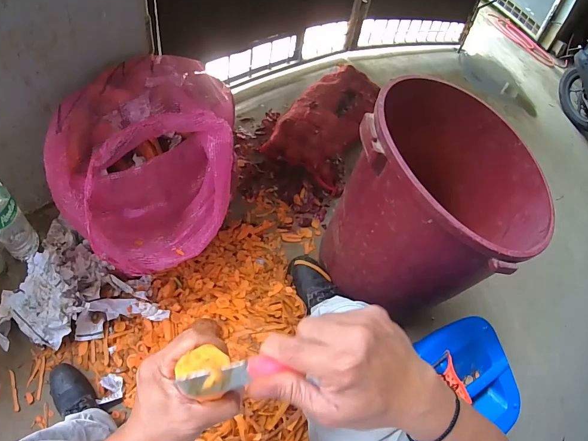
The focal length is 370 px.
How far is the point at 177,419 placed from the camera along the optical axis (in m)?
0.237

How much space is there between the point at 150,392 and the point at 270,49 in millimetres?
1325

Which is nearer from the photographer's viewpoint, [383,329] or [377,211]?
[383,329]

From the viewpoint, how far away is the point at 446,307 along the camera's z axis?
1.084 metres

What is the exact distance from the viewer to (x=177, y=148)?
717 mm

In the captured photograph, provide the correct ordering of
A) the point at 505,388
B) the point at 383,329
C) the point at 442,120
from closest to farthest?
1. the point at 383,329
2. the point at 505,388
3. the point at 442,120

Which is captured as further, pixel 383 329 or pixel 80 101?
pixel 80 101

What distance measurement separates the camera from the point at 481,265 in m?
0.600

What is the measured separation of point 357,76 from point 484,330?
3.492 feet

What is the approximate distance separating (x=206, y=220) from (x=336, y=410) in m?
0.579

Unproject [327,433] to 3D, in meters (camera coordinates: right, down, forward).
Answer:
(0.052, 0.258, 0.398)

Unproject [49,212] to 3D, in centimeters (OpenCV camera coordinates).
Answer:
(-74.1, -4.9, 95.0)

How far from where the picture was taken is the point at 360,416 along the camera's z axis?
23.4 cm

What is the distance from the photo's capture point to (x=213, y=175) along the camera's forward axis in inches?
27.46

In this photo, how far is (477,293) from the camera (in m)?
1.126

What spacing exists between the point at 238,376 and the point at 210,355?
0.026 metres

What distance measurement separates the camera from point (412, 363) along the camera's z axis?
264 mm

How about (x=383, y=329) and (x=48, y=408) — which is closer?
(x=383, y=329)

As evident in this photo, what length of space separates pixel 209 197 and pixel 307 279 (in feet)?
1.136

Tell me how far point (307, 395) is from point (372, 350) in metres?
0.058

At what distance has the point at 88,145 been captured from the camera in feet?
2.224

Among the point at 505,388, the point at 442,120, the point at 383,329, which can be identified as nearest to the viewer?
the point at 383,329

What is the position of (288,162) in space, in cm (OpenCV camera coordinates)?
(-1.3, -18.7, 117.4)
